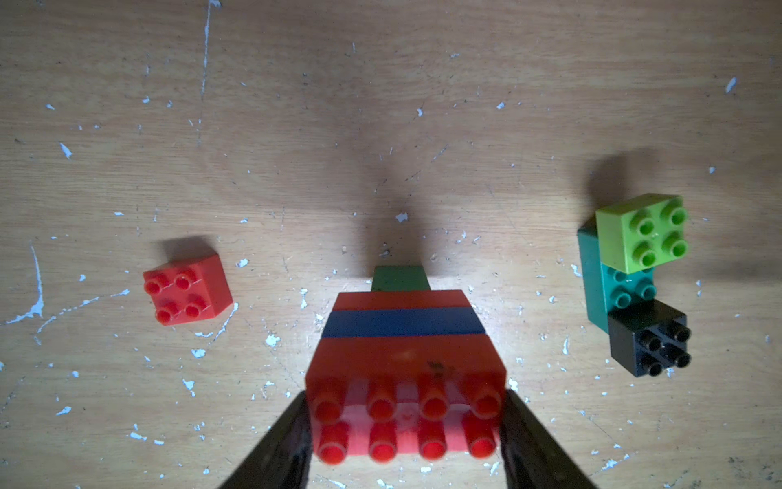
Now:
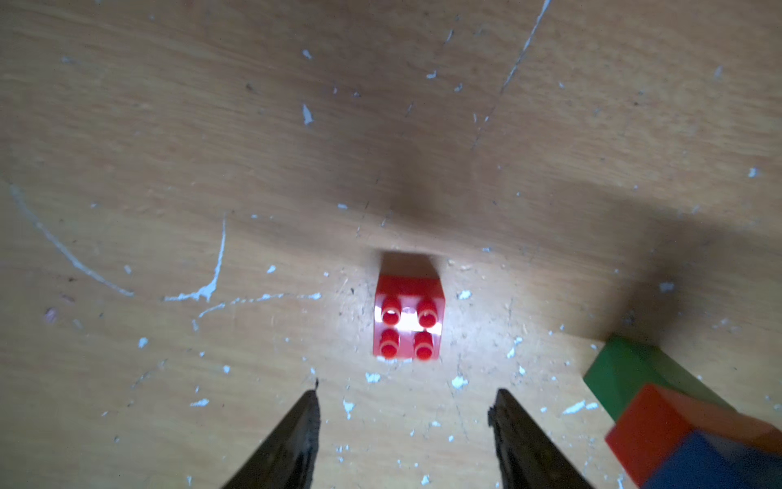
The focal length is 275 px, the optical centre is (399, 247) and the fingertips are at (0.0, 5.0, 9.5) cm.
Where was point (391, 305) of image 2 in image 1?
[151, 278]
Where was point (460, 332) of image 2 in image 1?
[254, 295]
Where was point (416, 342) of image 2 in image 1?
[182, 304]
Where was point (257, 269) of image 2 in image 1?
[70, 280]
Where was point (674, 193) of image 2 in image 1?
[368, 142]
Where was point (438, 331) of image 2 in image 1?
[206, 292]
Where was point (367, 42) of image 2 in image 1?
[90, 88]
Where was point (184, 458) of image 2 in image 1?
[67, 467]
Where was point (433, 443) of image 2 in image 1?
[274, 402]
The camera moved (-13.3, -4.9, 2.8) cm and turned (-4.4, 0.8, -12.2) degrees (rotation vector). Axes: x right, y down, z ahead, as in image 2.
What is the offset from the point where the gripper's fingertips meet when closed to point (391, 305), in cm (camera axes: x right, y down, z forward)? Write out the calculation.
Same point in image 1: (151, 278)
Lens distortion: small
With the camera's turn undone = (151, 278) rotated by (4.4, -0.8, 12.2) degrees = (145, 203)
Disparity in x = 145 - 391 = -246 px
Pixels from centre = 145 - 399 = -254 px
Depth = (focal length * move right - pixels from centre * move ahead) / disparity = (275 * (-13.3) - (-254) * 2.8) / (-246) = (-3657.5 - (-711.2)) / (-246) = -2946.3 / (-246) = 12.0 cm
Right of the camera = (x - centre x) * depth / focal length = (391 - 399) * 12.0 / 275 = -0.3 cm
Down from the camera = (y - centre y) * depth / focal length = (305 - 247) * 12.0 / 275 = 2.5 cm
From the fingertips = (right, down, depth) - fingertips = (-0.3, 2.5, 12.0) - (0.0, 5.0, 9.5) = (-0.3, -2.5, 2.5) cm
Is that point where the fingertips would close? no
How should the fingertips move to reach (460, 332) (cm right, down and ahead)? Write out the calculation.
Same point in image 1: (254, 295)
Lens distortion: small
With the camera's turn undone = (254, 295) rotated by (4.4, -0.8, 12.2) degrees = (245, 242)
Disparity in x = 245 - 460 = -215 px
Pixels from centre = 245 - 399 = -154 px
Depth = (focal length * move right - pixels from centre * move ahead) / disparity = (275 * (-13.3) - (-154) * 2.8) / (-215) = (-3657.5 - (-431.2)) / (-215) = -3226.3 / (-215) = 15.0 cm
Right of the camera: about 3.3 cm
Down from the camera: about 4.3 cm
From the fingertips = (right, down, depth) - fingertips = (3.3, 4.3, 15.0) - (0.0, 5.0, 9.5) = (3.3, -0.7, 5.5) cm
Is that point where the fingertips would close? no
